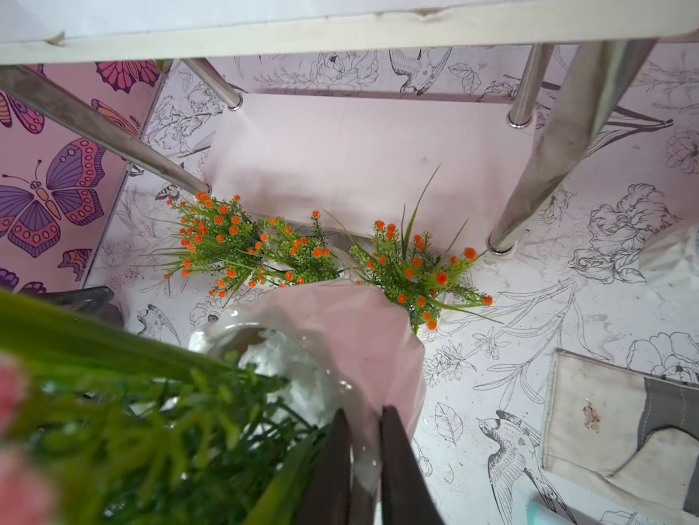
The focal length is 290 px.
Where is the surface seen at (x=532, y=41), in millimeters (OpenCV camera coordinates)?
(68, -76, 105)

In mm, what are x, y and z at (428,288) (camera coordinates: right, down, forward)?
(75, 22, 273)

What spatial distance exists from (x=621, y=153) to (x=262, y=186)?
51.8 centimetres

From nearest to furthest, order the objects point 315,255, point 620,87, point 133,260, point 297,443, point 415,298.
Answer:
1. point 297,443
2. point 620,87
3. point 415,298
4. point 315,255
5. point 133,260

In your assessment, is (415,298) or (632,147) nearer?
(415,298)

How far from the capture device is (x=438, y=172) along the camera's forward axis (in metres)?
0.389

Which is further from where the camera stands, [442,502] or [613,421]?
[442,502]

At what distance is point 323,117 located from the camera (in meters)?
0.465

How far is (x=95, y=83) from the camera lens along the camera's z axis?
2.206ft

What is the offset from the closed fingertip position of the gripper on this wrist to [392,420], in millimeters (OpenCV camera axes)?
(7, -6, -9)

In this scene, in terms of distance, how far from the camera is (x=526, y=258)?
392mm

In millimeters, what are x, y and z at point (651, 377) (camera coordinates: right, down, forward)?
(347, 122, 322)

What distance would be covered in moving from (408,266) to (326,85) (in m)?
0.445

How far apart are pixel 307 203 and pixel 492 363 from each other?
328 millimetres

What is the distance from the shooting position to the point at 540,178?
0.211m

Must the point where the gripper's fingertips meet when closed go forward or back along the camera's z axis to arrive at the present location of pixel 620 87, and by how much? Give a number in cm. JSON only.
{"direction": "forward", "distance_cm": 3.0}

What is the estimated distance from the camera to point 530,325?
375 millimetres

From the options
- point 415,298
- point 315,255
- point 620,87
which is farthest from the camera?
point 315,255

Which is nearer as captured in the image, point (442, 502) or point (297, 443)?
point (297, 443)

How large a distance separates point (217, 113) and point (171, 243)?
0.889 ft

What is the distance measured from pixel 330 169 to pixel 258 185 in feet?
0.401

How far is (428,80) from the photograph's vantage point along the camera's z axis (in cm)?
50.5

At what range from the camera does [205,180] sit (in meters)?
0.513

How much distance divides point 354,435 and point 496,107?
0.432 m

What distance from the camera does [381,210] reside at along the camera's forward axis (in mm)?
402

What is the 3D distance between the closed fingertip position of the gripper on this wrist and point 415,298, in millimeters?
194

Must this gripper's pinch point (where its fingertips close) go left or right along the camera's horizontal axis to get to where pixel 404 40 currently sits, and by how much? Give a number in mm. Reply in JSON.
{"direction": "right", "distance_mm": 18}
